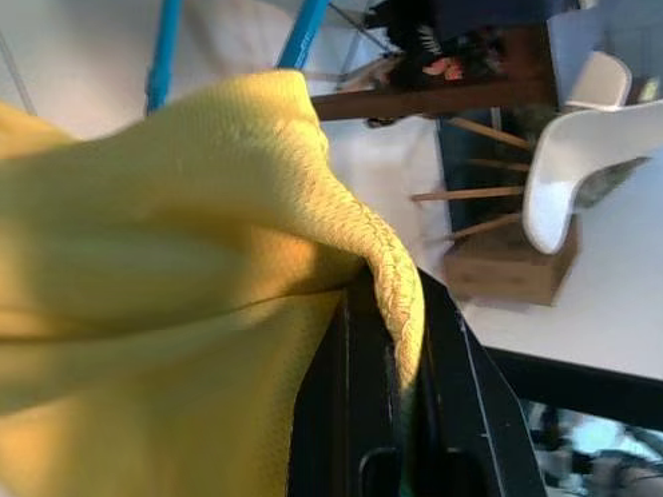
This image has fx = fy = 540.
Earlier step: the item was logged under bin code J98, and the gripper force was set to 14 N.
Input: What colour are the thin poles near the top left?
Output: The poles are blue.
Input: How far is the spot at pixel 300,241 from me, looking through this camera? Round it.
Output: 0.09 m
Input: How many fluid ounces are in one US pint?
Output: There are 16 US fluid ounces in one US pint.
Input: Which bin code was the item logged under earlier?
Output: The item was logged under bin code J98.
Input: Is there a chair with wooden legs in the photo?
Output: Yes, there is.
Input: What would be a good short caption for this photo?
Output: Yellow fabric in front of a tilted room view
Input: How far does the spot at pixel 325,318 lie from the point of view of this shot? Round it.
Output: 0.10 m
